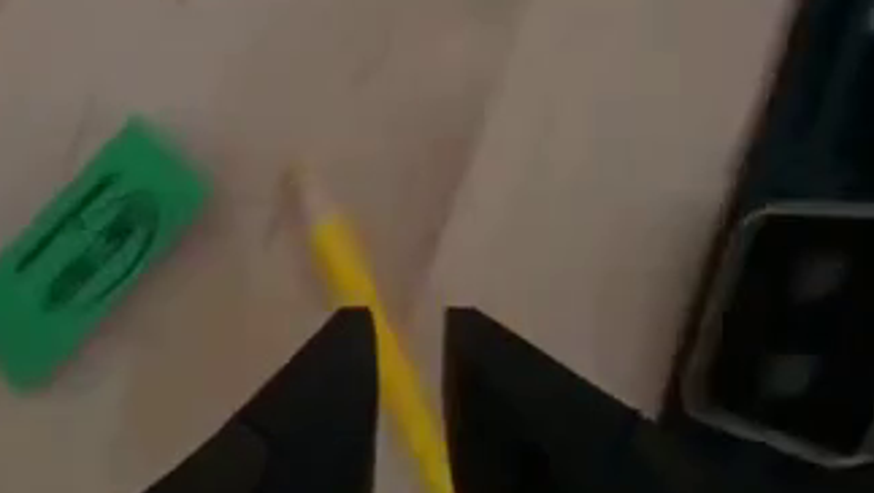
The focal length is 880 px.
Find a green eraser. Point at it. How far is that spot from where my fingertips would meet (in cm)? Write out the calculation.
Where the fingertips would meet: pixel (420, 353), depth: about 11.0 cm
Green eraser: pixel (82, 247), depth: about 15.5 cm
Ahead = object depth - fingertip depth = 15.5 - 11.0 = 4.5 cm
Right of the fingertips: about -5.6 cm
Down from the fingertips: about -1.1 cm
Distance = sqrt(ahead^2 + right^2 + down^2) = sqrt(4.5^2 + (-5.6)^2 + (-1.1)^2) = 7.3 cm
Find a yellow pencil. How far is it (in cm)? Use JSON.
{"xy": [407, 407], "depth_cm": 17.3}
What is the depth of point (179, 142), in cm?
16.4
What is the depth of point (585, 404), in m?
0.076
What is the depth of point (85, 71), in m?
0.161
